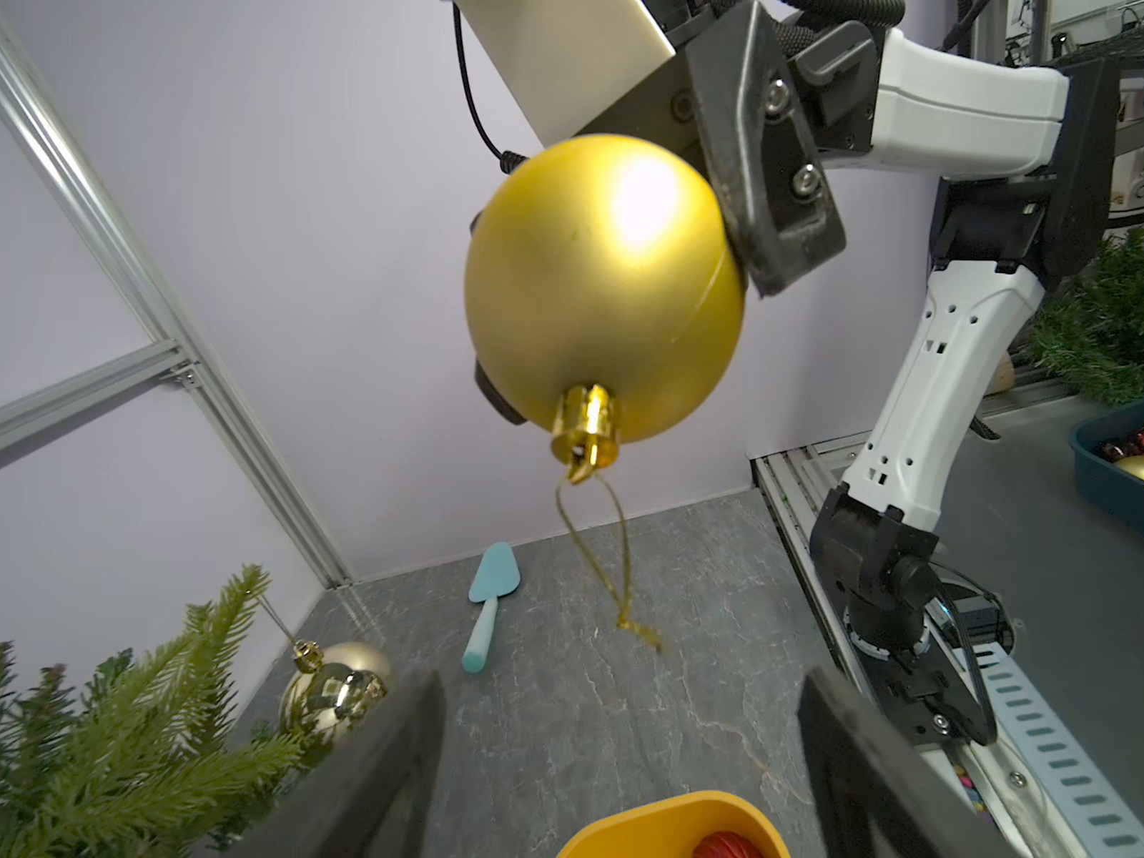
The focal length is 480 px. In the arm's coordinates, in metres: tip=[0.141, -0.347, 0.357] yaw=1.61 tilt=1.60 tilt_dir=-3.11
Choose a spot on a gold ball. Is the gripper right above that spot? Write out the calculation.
Gold ball: at (602, 266)
Spot straight below the gripper: below the image
Gap right in the image ≈ 0.021 m
Gap up in the image ≈ 0.019 m
Image right, in the arm's axes = (cos(yaw), sin(yaw)) = (cos(1.61), sin(1.61)) = (-0.039, 0.999)
Image up, in the arm's axes = (-sin(yaw), cos(yaw)) = (-0.999, -0.039)
Move = gap right × image right + gap up × image up = 0.021 × (-0.039, 0.999) + 0.019 × (-0.999, -0.039) = (-0.020, 0.020) m
New position = tip + move = (0.141, -0.347) + (-0.020, 0.020) = (0.121, -0.327) m
Length of the move = √((-0.020)² + 0.020²) = 0.028 m
Lined up (within 0.02 m)? 0.028 ≥ 0.02, so no
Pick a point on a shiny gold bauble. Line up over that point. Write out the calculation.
Shiny gold bauble: at (340, 683)
Spot straight below the gripper: below the image
Gap right in the image ≈ -0.181 m
Gap up in the image ≈ 0.114 m
Image right, in the arm's axes = (cos(yaw), sin(yaw)) = (cos(1.61), sin(1.61)) = (-0.039, 0.999)
Image up, in the arm's axes = (-sin(yaw), cos(yaw)) = (-0.999, -0.039)
Move = gap right × image right + gap up × image up = -0.181 × (-0.039, 0.999) + 0.114 × (-0.999, -0.039) = (-0.107, -0.185) m
New position = tip + move = (0.141, -0.347) + (-0.107, -0.185) = (0.034, -0.532) m
Length of the move = √((-0.107)² + (-0.185)²) = 0.214 m
Lined up before the move (within 0.02 m)? 0.214 ≥ 0.02, so no
